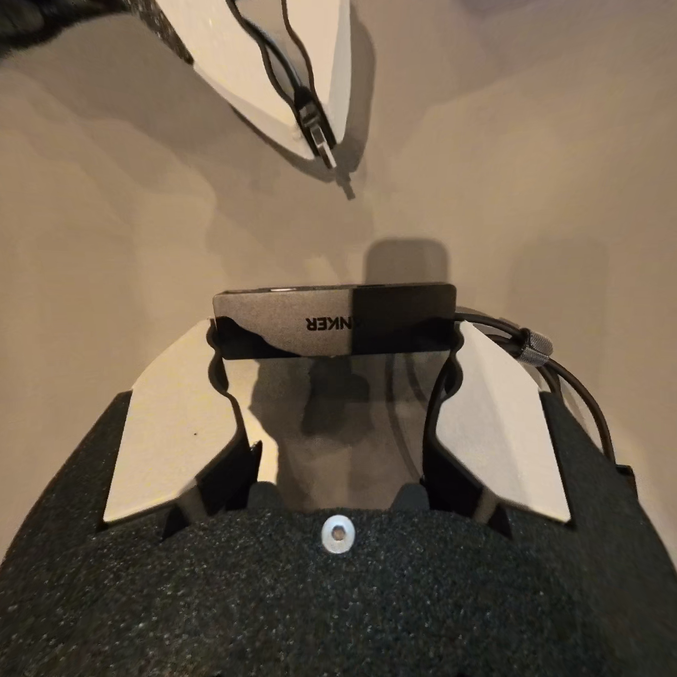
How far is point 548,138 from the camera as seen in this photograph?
18.2 centimetres

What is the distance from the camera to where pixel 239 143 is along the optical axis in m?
0.177

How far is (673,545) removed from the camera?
0.518 feet

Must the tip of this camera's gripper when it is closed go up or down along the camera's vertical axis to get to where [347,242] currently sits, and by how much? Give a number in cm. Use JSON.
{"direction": "up", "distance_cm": 4.9}

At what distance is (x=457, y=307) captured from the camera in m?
0.170

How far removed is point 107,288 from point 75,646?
17.8cm

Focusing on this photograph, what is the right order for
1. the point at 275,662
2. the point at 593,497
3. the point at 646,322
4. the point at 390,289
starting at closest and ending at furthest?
the point at 275,662, the point at 593,497, the point at 390,289, the point at 646,322

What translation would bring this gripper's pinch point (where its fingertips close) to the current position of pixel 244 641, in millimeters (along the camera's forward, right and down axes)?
(-105, -12, 50)

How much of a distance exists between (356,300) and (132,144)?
0.177 meters

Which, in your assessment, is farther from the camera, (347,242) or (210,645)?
(347,242)

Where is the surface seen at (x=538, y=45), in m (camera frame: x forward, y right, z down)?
(0.188, 0.132, -0.194)

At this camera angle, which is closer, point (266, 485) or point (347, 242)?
point (266, 485)

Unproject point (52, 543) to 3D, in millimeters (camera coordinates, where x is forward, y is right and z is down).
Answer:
(50, -51, 36)

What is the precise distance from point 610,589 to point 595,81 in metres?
0.281

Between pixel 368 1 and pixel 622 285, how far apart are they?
246mm

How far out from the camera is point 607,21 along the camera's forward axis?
0.627 ft

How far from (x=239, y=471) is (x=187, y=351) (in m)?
0.049

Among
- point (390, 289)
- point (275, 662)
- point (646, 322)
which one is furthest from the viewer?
point (646, 322)

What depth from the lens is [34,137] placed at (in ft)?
0.571

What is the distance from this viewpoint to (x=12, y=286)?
165mm

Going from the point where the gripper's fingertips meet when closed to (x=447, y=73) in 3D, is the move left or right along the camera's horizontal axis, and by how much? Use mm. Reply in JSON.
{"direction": "right", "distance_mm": 71}

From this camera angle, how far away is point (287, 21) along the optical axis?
10.2 cm

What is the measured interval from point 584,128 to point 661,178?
58mm

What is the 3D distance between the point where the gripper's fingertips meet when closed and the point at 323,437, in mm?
69

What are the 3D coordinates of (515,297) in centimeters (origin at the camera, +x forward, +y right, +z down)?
(17.1, 10.7, -2.5)

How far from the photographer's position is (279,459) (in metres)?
0.159

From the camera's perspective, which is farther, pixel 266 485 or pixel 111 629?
pixel 266 485
